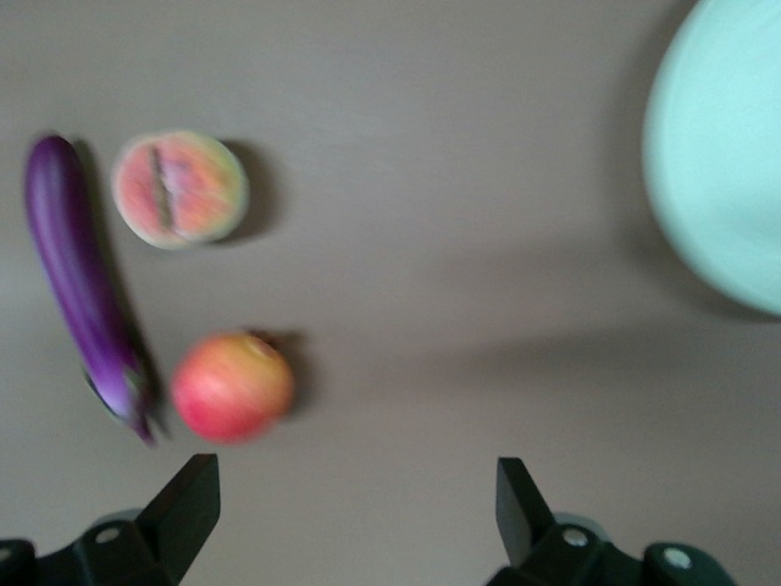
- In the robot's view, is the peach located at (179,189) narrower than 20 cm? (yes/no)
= yes
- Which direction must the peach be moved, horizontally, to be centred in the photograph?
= right
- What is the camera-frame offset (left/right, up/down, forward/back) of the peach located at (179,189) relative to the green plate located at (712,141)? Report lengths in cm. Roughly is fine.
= 32 left, 3 down, 1 forward
